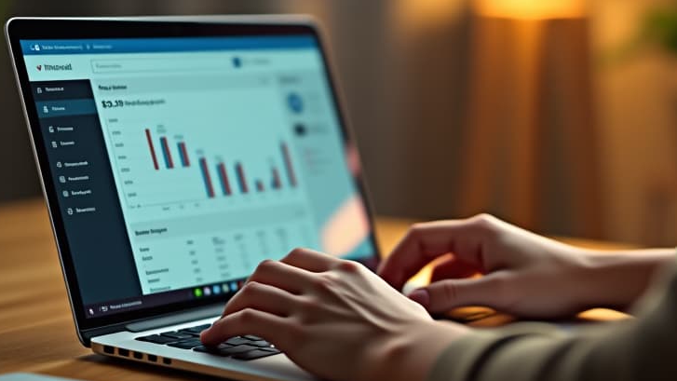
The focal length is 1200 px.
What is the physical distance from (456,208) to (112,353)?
2.32m

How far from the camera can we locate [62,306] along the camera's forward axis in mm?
1069

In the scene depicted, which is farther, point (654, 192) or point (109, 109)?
point (654, 192)

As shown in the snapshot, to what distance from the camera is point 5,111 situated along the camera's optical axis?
131 inches

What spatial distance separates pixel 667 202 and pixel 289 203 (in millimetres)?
1976

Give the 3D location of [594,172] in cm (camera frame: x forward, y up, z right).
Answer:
(281, 4, 61)

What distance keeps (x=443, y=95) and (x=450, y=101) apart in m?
0.03

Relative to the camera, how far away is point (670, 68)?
122 inches

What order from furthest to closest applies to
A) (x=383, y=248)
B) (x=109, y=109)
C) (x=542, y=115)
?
(x=542, y=115), (x=383, y=248), (x=109, y=109)

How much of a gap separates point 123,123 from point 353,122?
2.08 meters

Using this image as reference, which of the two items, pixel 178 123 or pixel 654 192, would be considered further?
pixel 654 192

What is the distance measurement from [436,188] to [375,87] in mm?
331

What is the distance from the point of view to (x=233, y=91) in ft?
3.58

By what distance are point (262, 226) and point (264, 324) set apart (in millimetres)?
294

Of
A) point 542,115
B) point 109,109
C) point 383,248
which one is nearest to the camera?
point 109,109

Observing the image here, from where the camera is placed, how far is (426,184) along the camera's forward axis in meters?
3.12

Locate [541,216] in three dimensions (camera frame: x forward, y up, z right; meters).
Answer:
(2.84, -0.06, 0.48)

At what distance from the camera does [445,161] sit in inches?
123

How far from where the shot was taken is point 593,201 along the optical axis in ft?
9.24

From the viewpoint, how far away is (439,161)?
3126 millimetres

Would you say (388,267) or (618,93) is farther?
(618,93)

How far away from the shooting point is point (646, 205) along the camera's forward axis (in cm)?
301

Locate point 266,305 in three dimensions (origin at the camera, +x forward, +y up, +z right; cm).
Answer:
(80, -8, -5)
